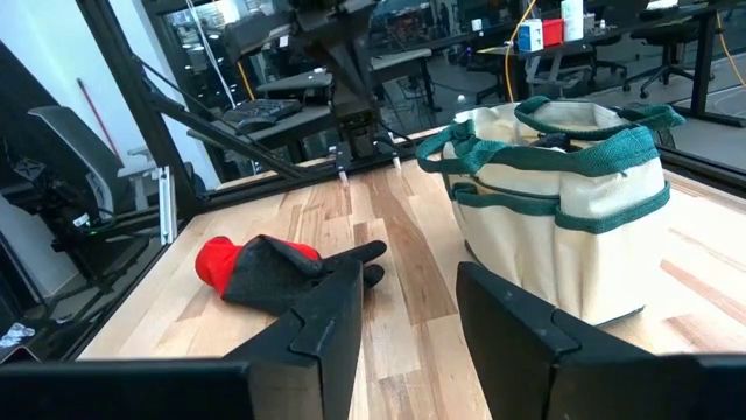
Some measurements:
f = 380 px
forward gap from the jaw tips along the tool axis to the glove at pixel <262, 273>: 10.8 in
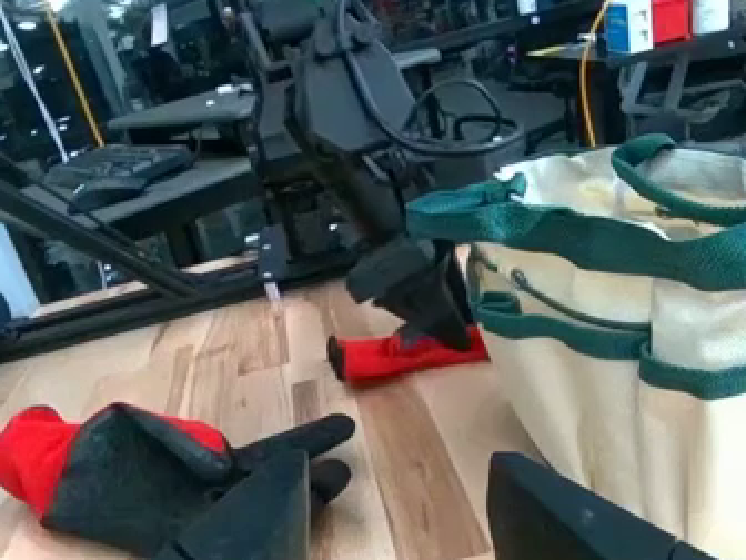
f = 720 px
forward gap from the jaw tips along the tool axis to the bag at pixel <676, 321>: 5.0 in
